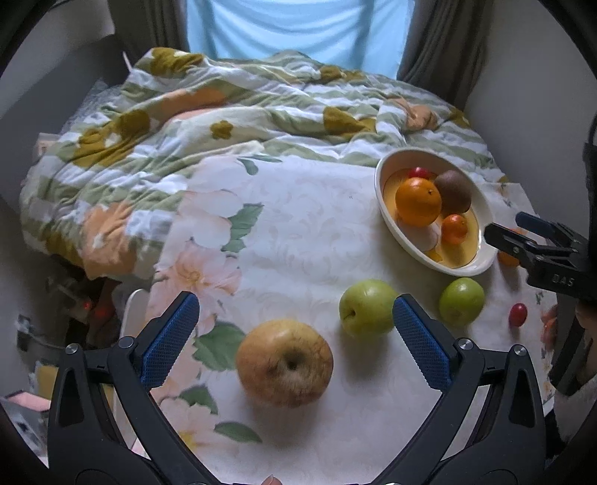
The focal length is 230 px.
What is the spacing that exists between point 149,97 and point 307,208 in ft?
2.829

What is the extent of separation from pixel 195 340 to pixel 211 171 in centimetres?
21.3

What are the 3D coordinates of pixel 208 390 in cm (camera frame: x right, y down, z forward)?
(-8.0, 14.6, 15.8)

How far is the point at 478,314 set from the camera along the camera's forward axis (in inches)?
6.60

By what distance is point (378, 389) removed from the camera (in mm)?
166

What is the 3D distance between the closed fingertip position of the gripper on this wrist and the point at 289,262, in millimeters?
100

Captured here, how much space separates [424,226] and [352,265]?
0.112m

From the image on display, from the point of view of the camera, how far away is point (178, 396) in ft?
0.490

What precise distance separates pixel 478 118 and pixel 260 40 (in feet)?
4.416

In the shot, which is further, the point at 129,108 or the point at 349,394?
the point at 129,108

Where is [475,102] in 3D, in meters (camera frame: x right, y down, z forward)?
(1.027, -0.725, 0.867)

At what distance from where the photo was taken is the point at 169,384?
154 millimetres

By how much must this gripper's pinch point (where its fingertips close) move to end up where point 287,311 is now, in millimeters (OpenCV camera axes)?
(-9, 43, 73)

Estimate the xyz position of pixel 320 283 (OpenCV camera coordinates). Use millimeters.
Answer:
(22, 54, 221)

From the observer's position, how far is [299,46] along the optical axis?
41.47 inches

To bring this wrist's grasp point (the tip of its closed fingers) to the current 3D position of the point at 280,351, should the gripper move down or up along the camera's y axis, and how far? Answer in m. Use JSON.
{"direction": "down", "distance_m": 0.045}

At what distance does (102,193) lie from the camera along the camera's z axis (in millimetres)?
487

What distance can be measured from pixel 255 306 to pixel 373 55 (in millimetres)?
1523

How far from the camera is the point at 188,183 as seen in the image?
0.274m

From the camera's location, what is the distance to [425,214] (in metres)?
0.224

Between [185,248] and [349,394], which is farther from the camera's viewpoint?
[185,248]

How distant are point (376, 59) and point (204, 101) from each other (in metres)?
1.114

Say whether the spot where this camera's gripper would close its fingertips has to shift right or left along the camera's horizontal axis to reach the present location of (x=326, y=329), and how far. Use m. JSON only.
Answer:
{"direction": "right", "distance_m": 0.027}

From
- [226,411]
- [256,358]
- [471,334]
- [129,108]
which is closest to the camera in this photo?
[256,358]

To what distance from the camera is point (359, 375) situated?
0.569ft

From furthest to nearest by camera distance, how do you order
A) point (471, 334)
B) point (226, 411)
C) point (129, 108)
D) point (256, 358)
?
point (129, 108)
point (471, 334)
point (226, 411)
point (256, 358)
